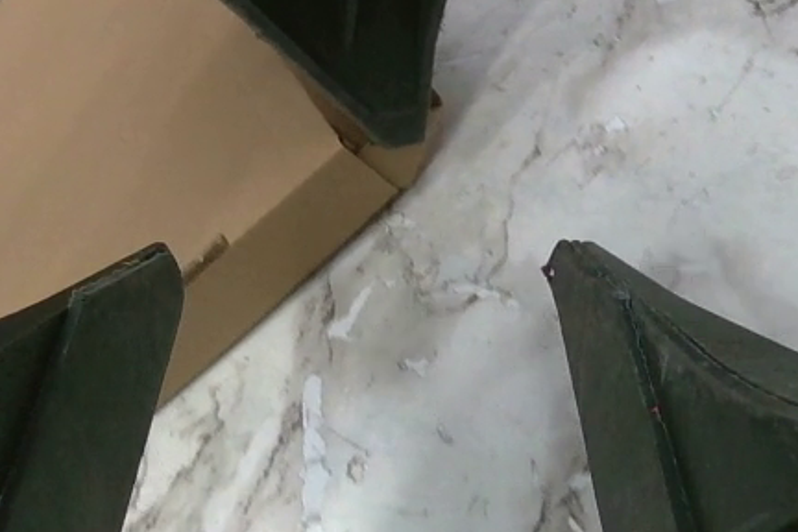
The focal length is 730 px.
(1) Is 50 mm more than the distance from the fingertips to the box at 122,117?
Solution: No.
